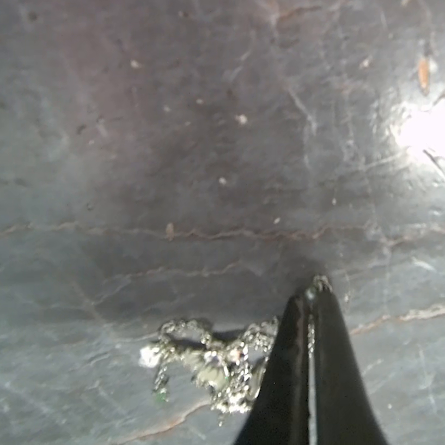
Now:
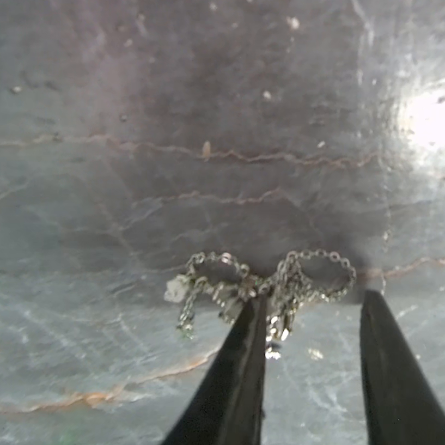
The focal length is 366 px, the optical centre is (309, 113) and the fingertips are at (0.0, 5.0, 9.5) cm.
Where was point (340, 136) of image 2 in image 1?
[294, 212]
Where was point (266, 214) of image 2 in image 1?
[230, 284]
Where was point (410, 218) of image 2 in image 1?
[368, 281]
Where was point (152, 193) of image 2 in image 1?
[121, 271]
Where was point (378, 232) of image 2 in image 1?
[338, 295]
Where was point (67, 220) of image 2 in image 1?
[42, 298]
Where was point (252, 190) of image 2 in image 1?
[215, 263]
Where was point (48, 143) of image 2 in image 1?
[21, 232]
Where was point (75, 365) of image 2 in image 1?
[57, 430]
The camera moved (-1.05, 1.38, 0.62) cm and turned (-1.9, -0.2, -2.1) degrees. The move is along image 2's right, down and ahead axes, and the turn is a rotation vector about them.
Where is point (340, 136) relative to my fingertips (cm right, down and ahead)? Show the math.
Same point in image 1: (294, 212)
Lens distortion: small
Corrected for the turn = (294, 212) rotated by (1.9, 0.2, 2.1) degrees = (292, 198)
Parallax in y = 198 − 136 = 62 px
Pixels from centre = 198 − 113 = 85 px
Depth = (focal length × move down − pixels from centre × move ahead) / parallax = (366 × 1.38 − 85 × 0.62) / 62 = (505.08 − 52.7) / 62 = 452.38 / 62 = 7.3 cm
Right of the camera = (x − centre x) × depth / focal length = (340 − 309) × 7.3 / 366 = 0.6 cm
Down from the camera = (y − centre y) × depth / focal length = (136 − 113) × 7.3 / 366 = 0.5 cm
Offset = (right, down, depth) − fingertips = (0.6, 0.5, 7.3) − (0.0, 5.0, 9.5) = (0.6, -4.5, -2.2) cm
If I closed now, would that point be between the fingertips? no
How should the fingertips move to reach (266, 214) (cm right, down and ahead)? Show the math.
Same point in image 1: (230, 284)
Lens distortion: small, but non-square pixels can throw off triangulation
Estimated depth ≈ 8.6 cm
Right of the camera ≈ -1.0 cm
Down from the camera ≈ 2.2 cm
Offset = (right, down, depth) − fingertips = (-1.0, 2.2, 8.6) − (0.0, 5.0, 9.5) = (-1.0, -2.8, -0.9) cm
If I closed now, would that point be between the fingertips? no
